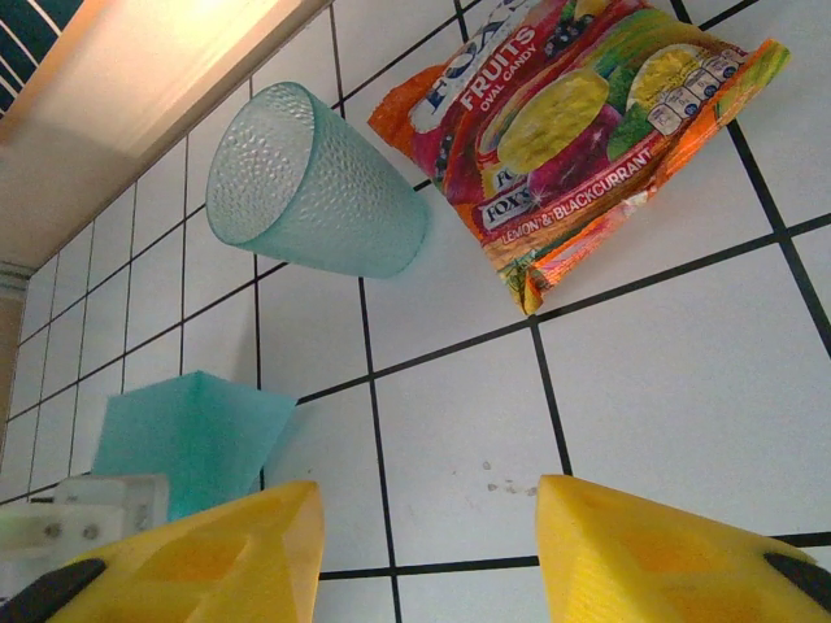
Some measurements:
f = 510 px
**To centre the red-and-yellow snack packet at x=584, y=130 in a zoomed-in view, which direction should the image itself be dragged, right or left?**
left

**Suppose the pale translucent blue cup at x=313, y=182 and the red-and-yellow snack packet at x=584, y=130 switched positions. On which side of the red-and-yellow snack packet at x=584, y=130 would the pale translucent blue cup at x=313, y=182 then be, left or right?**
right

